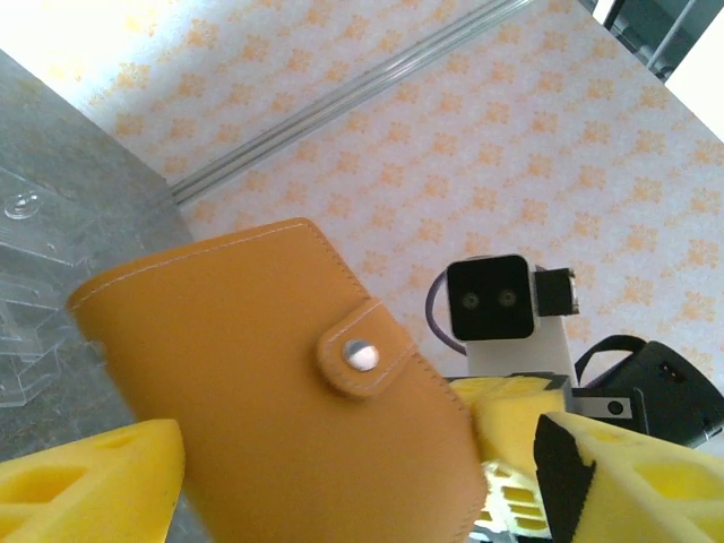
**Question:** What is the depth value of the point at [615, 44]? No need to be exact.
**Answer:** 35 inches

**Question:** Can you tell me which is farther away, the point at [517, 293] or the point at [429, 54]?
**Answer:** The point at [429, 54]

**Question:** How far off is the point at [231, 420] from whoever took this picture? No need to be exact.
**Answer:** 4 inches

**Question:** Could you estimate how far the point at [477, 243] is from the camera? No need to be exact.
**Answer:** 33 inches

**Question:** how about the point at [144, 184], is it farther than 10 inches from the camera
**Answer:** Yes

